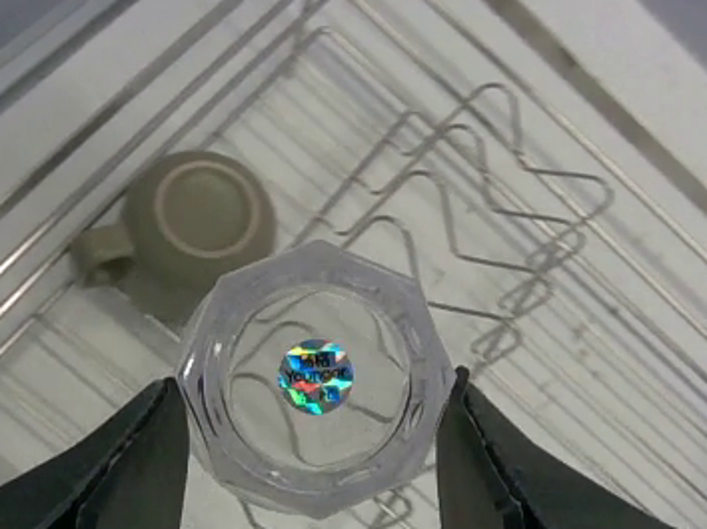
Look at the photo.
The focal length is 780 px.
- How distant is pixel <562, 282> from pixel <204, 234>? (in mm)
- Around 235mm.
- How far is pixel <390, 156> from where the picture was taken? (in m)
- Around 0.433m.
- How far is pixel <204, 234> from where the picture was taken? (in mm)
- Around 298mm.
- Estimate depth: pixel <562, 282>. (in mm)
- Around 450mm.
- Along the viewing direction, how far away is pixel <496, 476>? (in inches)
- Around 3.7in.
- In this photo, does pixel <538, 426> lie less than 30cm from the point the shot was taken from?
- No.
